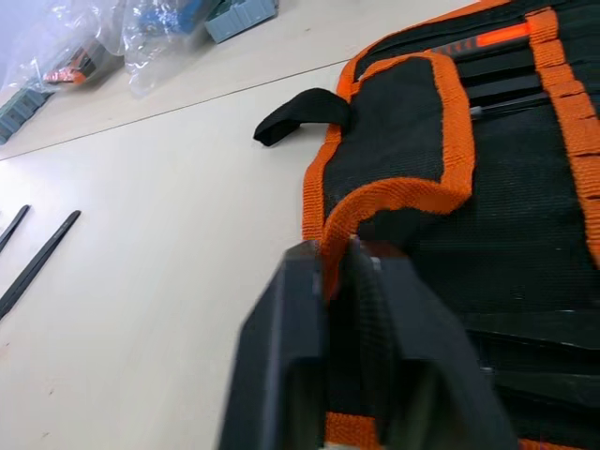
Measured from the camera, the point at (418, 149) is 130mm away.
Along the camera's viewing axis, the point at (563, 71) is 137mm out.
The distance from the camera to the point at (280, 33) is 270mm.
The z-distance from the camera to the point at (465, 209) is 117mm.
